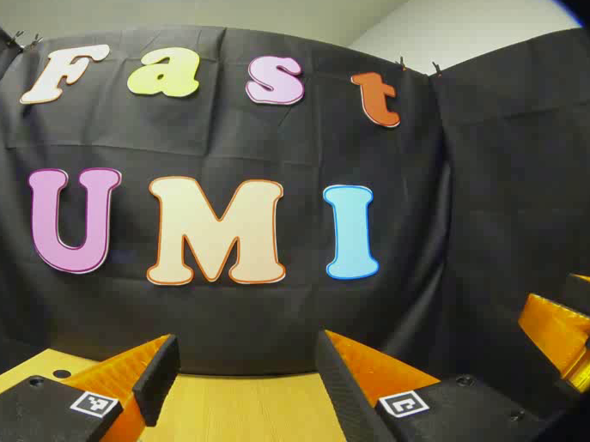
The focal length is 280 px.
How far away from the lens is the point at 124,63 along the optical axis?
501 mm

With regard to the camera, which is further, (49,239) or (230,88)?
(230,88)

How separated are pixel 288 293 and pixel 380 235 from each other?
28.4 centimetres

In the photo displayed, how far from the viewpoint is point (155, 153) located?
0.526 metres

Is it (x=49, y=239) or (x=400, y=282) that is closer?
(x=49, y=239)

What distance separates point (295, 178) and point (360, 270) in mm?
296

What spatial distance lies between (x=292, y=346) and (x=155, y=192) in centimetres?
51.1

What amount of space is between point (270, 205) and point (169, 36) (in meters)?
0.613

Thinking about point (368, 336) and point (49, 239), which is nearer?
point (49, 239)

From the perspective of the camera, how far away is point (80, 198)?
0.465 meters

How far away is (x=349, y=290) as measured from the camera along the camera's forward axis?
0.641 metres

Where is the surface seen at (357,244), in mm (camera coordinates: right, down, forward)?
(154, 63, 654)

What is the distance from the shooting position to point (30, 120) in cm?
40.2

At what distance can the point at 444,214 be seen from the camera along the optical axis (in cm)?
75.3

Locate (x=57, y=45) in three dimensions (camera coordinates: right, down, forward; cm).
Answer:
(-69.4, -64.0, 42.6)

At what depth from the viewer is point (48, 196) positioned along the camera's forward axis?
0.430 metres

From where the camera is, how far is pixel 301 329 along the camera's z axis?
60.5 centimetres
